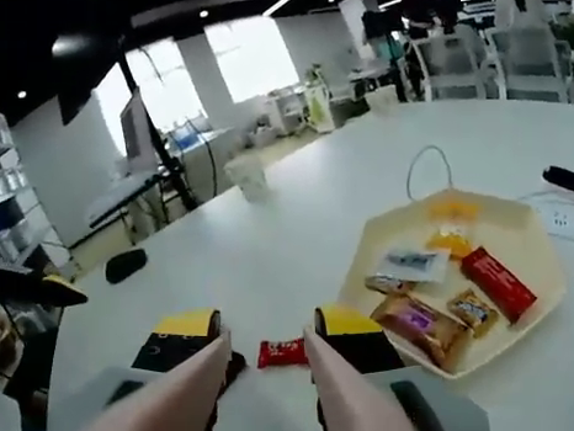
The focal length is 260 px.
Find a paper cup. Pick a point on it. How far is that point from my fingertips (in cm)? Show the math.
Where the fingertips would meet: at (289, 294), depth ~ 12.8 cm
Paper cup: at (245, 173), depth ~ 52.6 cm
Ahead = object depth - fingertip depth = 52.6 - 12.8 = 39.8 cm
Right of the fingertips ~ -5.5 cm
Down from the fingertips ~ -8.6 cm
Distance = sqrt(ahead**2 + right**2 + down**2) = sqrt(39.8**2 + (-5.5)**2 + (-8.6)**2) = 41.1 cm
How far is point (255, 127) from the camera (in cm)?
503.0
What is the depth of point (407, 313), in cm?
16.0
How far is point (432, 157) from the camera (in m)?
0.391
